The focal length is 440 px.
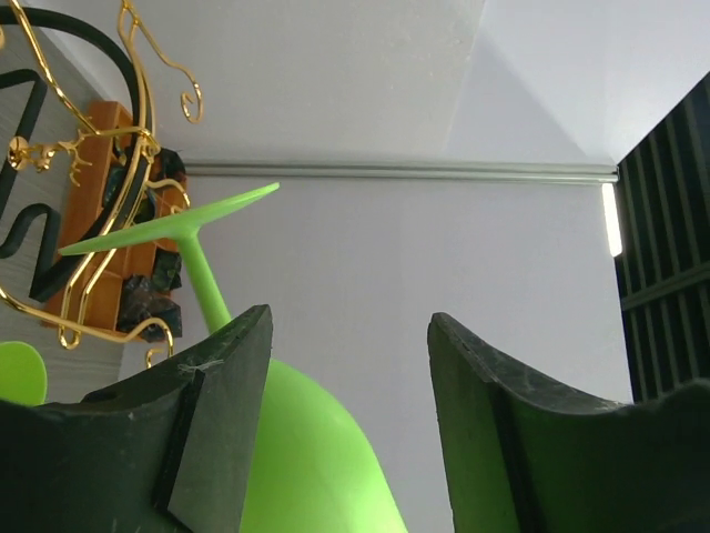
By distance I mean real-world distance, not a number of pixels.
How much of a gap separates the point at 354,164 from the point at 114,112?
1.444ft

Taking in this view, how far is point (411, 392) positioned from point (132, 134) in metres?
0.649

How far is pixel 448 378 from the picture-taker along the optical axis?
11.6 centimetres

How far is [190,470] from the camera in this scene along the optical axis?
0.250 ft

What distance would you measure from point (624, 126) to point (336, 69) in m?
0.514

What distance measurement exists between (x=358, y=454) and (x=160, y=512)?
0.114 meters

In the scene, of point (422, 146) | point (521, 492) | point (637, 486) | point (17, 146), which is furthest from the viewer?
point (422, 146)

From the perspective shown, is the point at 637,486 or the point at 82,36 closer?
the point at 637,486

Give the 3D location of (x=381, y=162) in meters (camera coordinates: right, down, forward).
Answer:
(0.053, -0.217, 0.897)

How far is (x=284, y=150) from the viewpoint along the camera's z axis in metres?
0.871

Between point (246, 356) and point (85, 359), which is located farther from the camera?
point (85, 359)

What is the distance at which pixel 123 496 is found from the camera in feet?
0.196

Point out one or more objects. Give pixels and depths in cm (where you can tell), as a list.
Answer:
- bowl (311, 444): 16.2 cm
- wine glass rack (133, 144)

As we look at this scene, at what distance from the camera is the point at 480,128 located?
0.779 m

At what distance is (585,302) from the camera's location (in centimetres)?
83.5

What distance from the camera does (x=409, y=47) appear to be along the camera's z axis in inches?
24.07

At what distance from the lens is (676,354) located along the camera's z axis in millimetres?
2164

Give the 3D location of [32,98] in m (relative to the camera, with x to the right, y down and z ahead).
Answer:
(-0.227, -0.119, 0.303)
